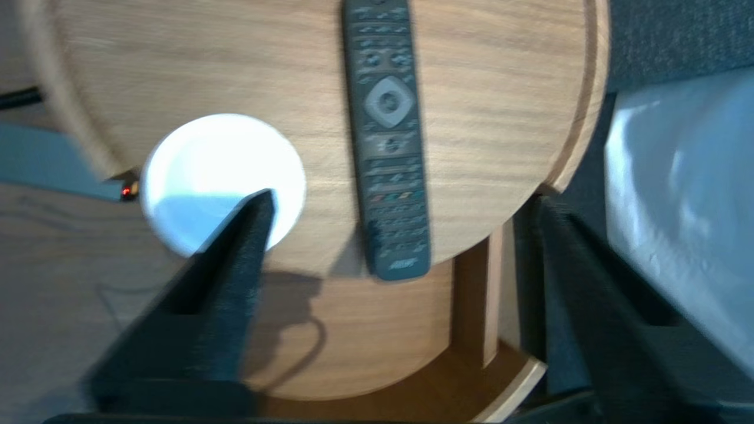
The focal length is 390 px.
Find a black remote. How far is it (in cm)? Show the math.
Location: (380, 63)
Edges: (353, 142), (421, 136)
Size in pixels = sqrt((421 - 353)**2 + (142 - 136)**2) = 68 px
Physical size ~ 4.6 cm
Distance = focal length * physical size / size in pixels = 390 * 4.6 / 68 = 26.4 cm
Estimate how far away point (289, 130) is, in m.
0.26
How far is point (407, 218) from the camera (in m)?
0.26
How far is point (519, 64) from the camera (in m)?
0.30
